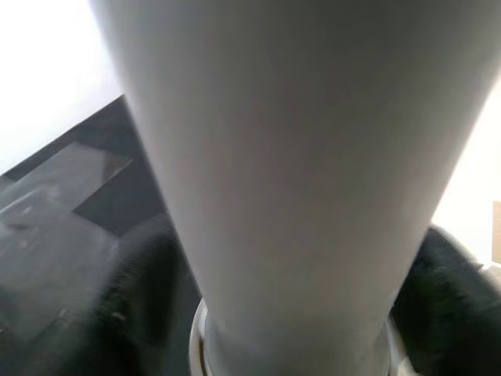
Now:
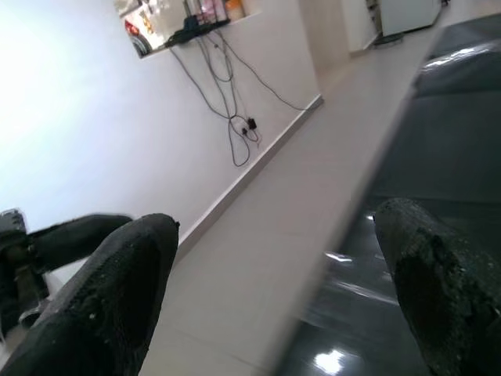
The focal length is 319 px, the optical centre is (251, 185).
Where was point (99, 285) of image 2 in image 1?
on the gripper
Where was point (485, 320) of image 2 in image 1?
on the gripper
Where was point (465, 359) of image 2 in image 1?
on the gripper
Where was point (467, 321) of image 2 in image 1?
on the gripper
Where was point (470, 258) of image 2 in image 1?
on the gripper
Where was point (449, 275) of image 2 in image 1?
on the gripper
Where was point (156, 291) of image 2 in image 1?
on the gripper
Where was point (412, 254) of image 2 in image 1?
on the gripper
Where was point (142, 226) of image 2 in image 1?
on the gripper
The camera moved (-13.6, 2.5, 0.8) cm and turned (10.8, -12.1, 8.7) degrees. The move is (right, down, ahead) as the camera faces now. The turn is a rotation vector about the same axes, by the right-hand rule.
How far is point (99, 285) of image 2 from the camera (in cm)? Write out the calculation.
Match in image 1: it moves with the camera, so can't triangulate
Depth by eye ~ 6.3 cm
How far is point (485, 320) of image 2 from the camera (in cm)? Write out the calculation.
Match in image 1: it moves with the camera, so can't triangulate
Depth by eye ~ 5.8 cm
